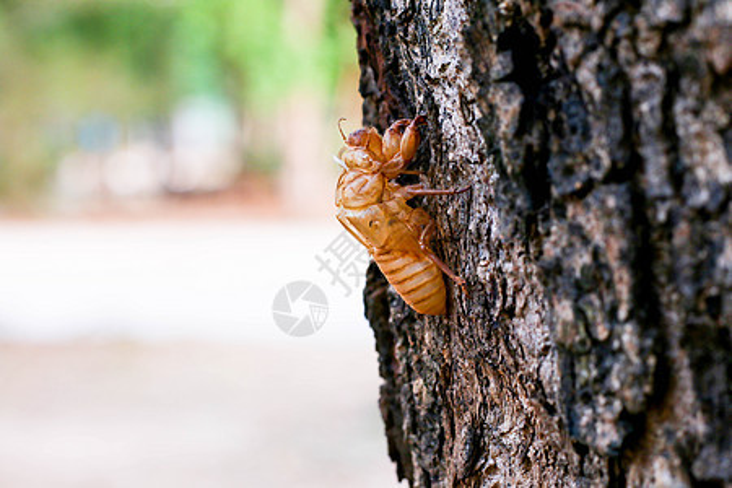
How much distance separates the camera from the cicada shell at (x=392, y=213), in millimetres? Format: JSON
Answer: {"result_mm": 189}
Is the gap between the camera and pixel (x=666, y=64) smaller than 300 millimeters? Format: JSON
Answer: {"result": true}
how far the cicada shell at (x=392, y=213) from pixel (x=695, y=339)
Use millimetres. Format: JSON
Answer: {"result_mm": 64}
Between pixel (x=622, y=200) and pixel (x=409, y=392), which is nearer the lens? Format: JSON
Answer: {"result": "pixel (x=622, y=200)"}
